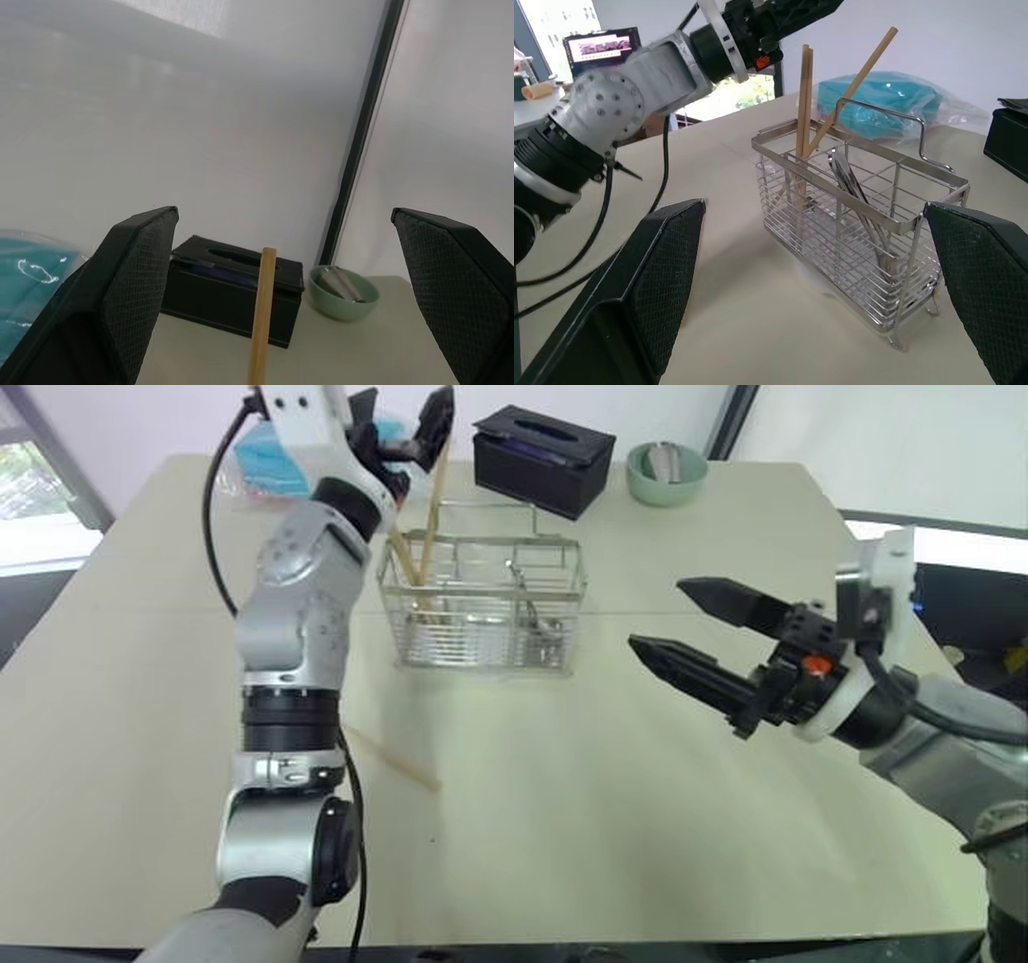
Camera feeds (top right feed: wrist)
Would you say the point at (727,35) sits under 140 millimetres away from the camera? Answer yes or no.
No.
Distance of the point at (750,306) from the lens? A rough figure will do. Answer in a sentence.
Seen from the camera, the point at (750,306) lies at a depth of 326 millimetres.
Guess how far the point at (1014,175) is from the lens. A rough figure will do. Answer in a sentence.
From the viewpoint of this photo, the point at (1014,175) is 483 millimetres away.
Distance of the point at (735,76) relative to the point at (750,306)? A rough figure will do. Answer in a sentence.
The point at (735,76) lies at a distance from the point at (750,306) of about 224 millimetres.
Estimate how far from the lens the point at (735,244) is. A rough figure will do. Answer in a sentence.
The point at (735,244) sits 405 millimetres from the camera.
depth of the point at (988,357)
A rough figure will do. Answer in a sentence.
The distance between the lens and the point at (988,357) is 71 millimetres.
